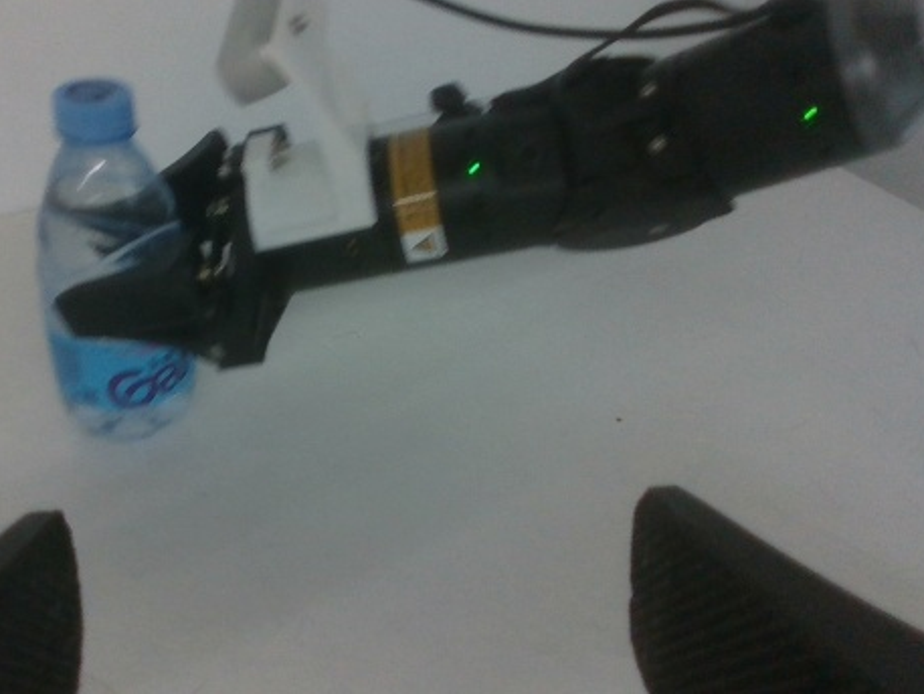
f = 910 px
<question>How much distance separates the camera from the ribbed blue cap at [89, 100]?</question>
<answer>About 13.8 in</answer>
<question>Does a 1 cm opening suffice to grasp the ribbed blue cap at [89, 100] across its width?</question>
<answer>No</answer>
